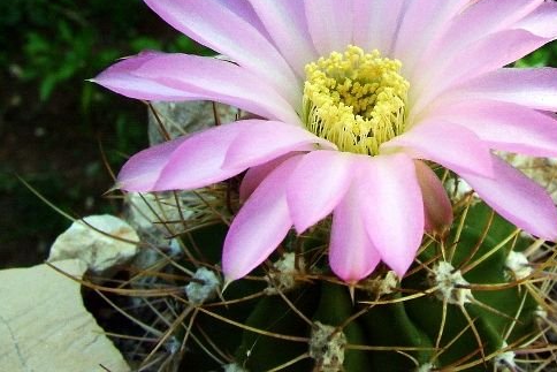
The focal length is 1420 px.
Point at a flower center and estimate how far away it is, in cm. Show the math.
Pixel: (355, 99)
Opposite edges: (307, 78), (404, 121)
Size in the image = sqrt((404 - 307)**2 + (121 - 78)**2) = 106 px
Real size ~ 1.8 cm
Distance from the camera = focal length * real size / size in the image = 1420 * 1.8 / 106 = 24.1 cm
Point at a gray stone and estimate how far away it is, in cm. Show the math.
Pixel: (97, 243)
Opposite edges: (51, 247), (138, 240)
Size in the image = sqrt((138 - 51)**2 + (247 - 240)**2) = 87 px
Real size ~ 1.9 cm
Distance from the camera = focal length * real size / size in the image = 1420 * 1.9 / 87 = 31.0 cm
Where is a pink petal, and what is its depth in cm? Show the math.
Pixel: (196, 83)
Opposite edges: (106, 69), (292, 108)
Size in the image = sqrt((292 - 106)**2 + (108 - 69)**2) = 190 px
Real size ~ 3.0 cm
Distance from the camera = focal length * real size / size in the image = 1420 * 3.0 / 190 = 22.4 cm
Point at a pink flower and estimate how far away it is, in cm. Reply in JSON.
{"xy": [358, 80], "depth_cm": 24.6}
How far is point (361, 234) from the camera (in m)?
0.21
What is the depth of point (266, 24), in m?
0.24
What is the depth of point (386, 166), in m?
0.21
